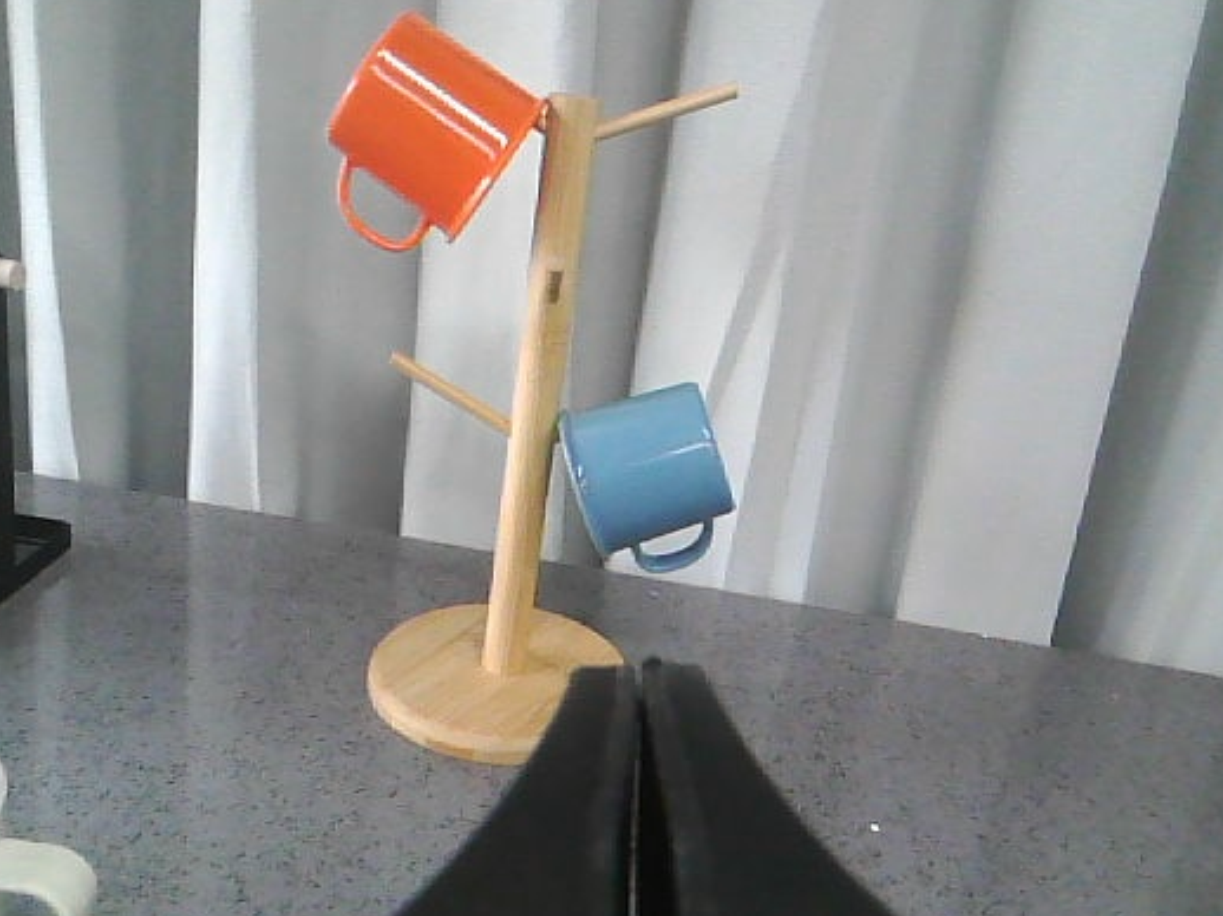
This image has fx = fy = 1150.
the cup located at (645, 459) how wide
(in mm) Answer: around 69 mm
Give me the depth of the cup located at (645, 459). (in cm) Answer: around 51.8 cm
